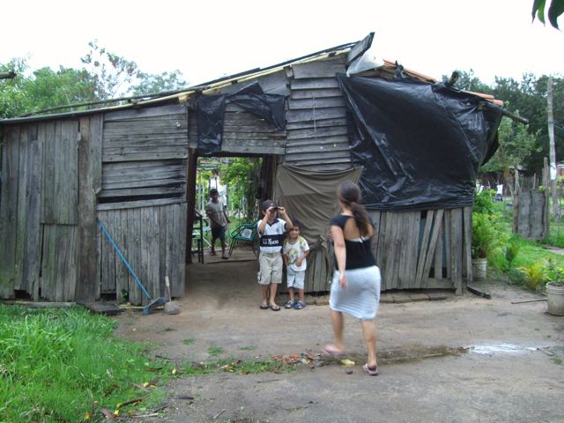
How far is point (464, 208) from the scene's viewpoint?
789 centimetres

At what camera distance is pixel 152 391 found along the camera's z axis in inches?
156

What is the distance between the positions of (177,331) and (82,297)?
1.95m

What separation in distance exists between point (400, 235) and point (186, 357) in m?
4.38

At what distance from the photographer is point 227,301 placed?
755 centimetres

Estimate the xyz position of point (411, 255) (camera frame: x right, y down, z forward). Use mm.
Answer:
(2274, 768, 7867)

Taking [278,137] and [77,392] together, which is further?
[278,137]

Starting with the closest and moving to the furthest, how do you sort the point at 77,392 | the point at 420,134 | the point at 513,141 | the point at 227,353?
the point at 77,392, the point at 227,353, the point at 420,134, the point at 513,141

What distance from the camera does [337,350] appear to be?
14.7 feet

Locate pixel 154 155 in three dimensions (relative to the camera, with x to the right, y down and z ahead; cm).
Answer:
(-200, -88, 703)

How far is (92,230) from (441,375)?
209 inches

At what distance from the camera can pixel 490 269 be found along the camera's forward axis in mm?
9273

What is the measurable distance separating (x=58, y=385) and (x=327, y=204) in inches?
191

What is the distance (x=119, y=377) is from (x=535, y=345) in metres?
4.83

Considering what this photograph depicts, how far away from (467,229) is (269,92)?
166 inches

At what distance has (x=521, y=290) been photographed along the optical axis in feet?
27.1

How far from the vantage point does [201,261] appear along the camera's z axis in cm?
1060

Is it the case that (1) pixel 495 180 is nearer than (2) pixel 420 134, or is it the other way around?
(2) pixel 420 134

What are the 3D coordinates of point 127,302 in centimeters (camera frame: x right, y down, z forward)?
(-243, 143, 703)

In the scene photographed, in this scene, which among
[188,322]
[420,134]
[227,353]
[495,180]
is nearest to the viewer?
[227,353]

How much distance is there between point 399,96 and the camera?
7.32 meters

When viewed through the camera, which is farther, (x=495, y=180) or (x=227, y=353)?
(x=495, y=180)

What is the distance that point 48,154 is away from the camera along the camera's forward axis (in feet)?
22.4
